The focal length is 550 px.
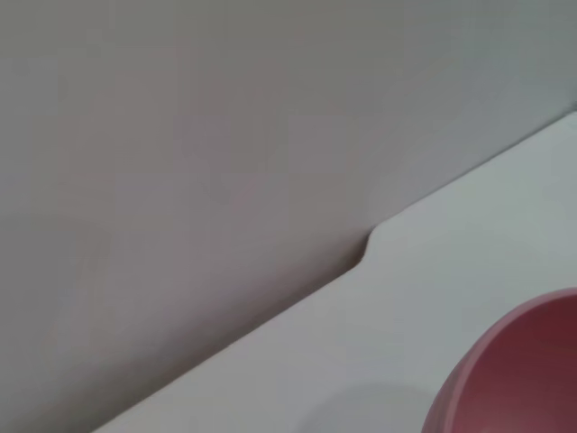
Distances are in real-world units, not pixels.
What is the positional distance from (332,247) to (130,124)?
23.6 centimetres

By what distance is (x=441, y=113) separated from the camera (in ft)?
1.473

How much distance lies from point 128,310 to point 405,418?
181 millimetres

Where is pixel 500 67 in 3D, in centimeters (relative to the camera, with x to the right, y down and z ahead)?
(18.8, -13.1, 47.7)

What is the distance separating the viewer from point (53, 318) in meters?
0.288

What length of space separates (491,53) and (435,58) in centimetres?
8.3

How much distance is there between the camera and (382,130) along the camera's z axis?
1.323 ft

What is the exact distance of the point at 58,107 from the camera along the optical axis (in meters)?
0.225

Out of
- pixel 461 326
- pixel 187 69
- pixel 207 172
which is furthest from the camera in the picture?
pixel 461 326

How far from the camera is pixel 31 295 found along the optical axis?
27.0 centimetres

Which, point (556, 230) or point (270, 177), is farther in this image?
point (556, 230)

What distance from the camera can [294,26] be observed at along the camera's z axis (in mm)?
287

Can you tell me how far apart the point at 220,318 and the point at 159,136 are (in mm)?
171

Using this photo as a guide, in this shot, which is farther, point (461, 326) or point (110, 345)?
point (461, 326)

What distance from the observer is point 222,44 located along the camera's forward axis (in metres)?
0.262

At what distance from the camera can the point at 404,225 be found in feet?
1.593

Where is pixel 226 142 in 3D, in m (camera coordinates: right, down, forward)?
(-0.031, -0.042, 0.301)
